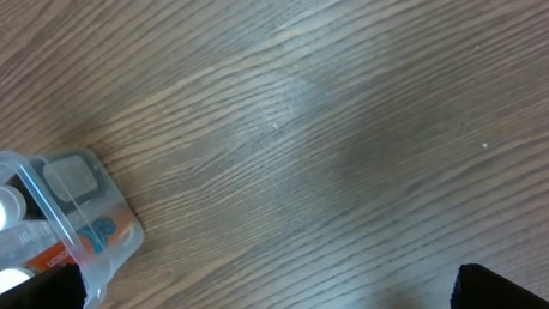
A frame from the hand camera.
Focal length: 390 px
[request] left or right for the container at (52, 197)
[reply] left
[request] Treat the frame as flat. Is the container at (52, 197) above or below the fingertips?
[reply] above
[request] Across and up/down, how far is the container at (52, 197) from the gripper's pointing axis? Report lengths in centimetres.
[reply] 15.6 to the left, 8.3 down
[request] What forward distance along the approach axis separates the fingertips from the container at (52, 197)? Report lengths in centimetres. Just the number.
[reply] 17.0
